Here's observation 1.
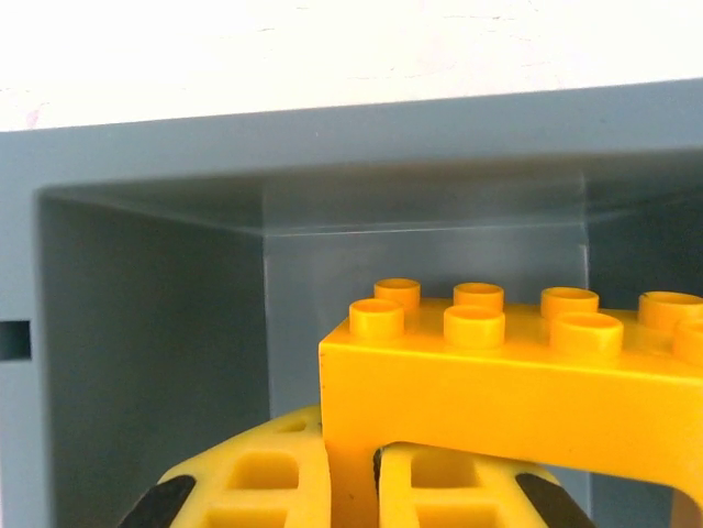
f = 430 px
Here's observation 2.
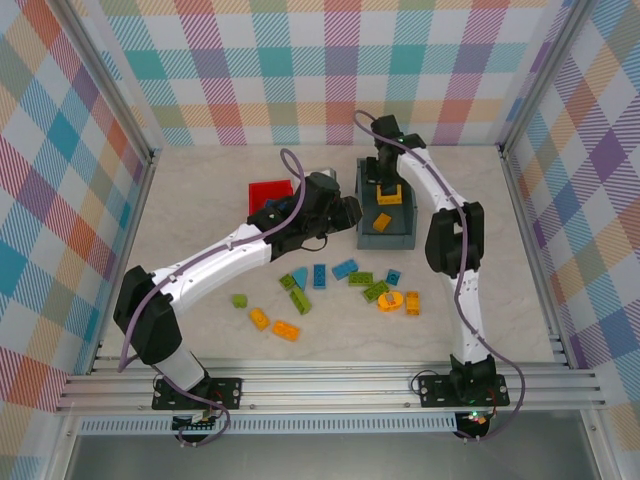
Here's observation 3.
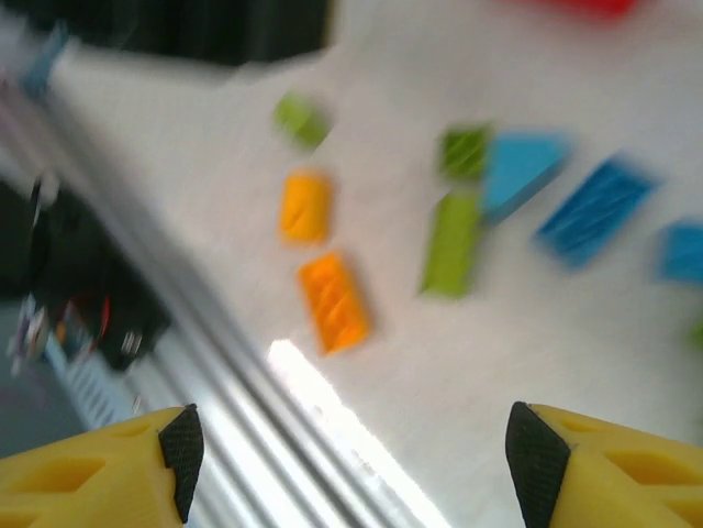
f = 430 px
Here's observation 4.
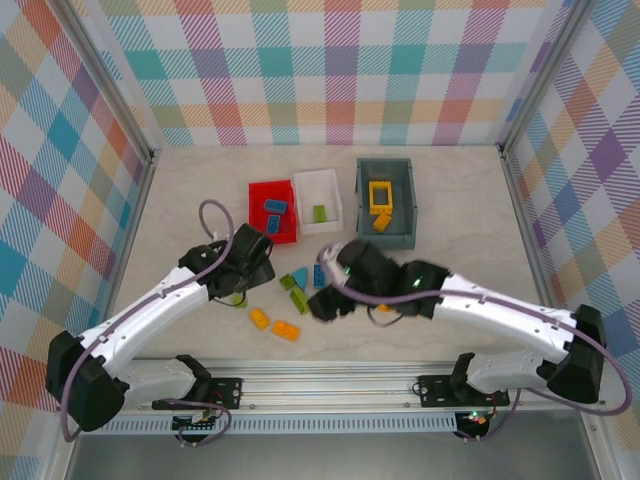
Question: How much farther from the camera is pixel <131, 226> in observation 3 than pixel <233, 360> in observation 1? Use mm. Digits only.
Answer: 245

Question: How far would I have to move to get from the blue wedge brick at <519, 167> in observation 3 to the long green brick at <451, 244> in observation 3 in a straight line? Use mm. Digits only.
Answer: 60

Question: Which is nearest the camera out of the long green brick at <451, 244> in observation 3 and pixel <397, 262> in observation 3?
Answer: long green brick at <451, 244> in observation 3

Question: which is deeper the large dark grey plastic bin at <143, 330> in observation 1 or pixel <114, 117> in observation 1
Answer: pixel <114, 117> in observation 1

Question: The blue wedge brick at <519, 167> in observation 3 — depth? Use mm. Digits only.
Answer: 253

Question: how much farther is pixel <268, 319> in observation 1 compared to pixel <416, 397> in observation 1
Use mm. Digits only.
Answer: 113

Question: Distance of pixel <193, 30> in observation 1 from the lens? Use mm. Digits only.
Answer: 187

